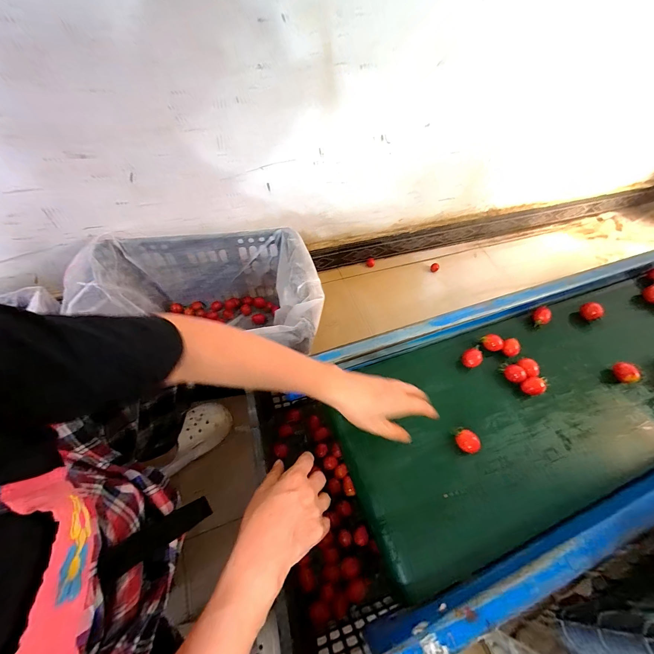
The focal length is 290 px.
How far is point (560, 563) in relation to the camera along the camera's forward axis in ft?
1.100

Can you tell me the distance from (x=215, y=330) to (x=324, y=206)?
641 millimetres

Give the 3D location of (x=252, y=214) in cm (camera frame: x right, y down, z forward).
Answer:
(-19.7, -29.7, 77.6)

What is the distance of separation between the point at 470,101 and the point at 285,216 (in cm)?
56.7

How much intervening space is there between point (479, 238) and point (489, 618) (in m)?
1.149

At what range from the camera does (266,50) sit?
53.8 centimetres

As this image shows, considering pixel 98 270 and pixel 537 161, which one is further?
pixel 537 161

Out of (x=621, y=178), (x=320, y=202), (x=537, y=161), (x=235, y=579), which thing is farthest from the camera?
(x=621, y=178)

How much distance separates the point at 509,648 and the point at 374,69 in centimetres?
114.0

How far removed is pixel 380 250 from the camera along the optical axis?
1.044m

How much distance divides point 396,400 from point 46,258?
0.813m

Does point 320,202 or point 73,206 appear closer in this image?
point 73,206

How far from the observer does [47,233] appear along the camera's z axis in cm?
61.8

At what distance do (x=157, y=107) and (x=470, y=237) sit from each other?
3.468ft

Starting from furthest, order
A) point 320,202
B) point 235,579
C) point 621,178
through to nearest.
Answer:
point 621,178
point 320,202
point 235,579

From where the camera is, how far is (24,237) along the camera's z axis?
0.607m

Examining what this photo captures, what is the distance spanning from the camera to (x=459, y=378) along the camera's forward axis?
1.709ft

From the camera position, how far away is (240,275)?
0.814 metres

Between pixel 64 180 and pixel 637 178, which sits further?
pixel 637 178

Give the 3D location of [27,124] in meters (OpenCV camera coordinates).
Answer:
(-0.479, -0.324, 0.469)

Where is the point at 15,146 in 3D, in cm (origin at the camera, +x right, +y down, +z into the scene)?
(-51.1, -29.7, 48.0)

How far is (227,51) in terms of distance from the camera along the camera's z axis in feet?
1.624

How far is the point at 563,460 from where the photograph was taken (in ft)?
1.468
